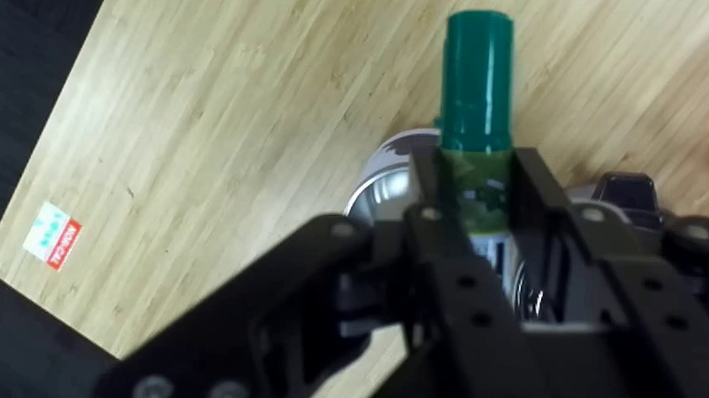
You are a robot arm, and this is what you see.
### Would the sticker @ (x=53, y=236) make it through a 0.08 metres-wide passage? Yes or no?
Yes.

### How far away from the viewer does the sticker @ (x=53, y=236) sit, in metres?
About 0.503 metres.

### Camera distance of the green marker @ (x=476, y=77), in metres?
About 0.157 metres.

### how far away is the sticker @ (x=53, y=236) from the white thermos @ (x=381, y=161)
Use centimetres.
About 30.9 centimetres.

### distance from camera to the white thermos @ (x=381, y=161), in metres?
About 0.357 metres.

